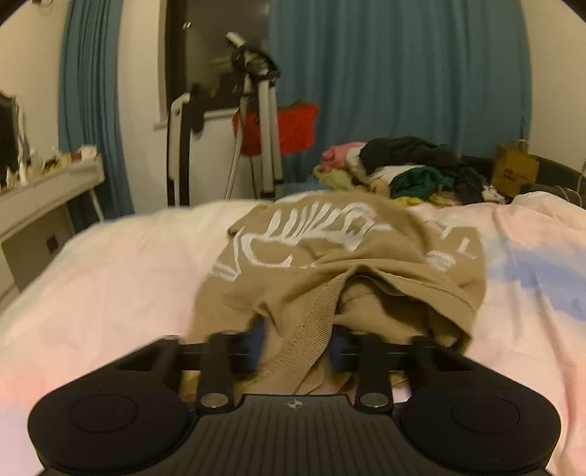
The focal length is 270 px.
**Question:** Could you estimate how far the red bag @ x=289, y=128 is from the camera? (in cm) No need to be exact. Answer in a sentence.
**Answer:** The photo places the red bag @ x=289, y=128 at a depth of 101 cm.

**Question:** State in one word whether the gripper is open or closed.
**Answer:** Open

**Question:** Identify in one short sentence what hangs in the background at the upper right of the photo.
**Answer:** It is a blue-grey curtain.

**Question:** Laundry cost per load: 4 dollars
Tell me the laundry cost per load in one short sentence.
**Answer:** The laundry cost is 4 dollars per load.

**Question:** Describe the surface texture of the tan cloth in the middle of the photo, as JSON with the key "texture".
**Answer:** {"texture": "wrinkled"}

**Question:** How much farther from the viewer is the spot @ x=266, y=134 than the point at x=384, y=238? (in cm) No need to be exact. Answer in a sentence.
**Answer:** The front-to-back separation from the point at x=384, y=238 back to the spot @ x=266, y=134 is 68 cm.

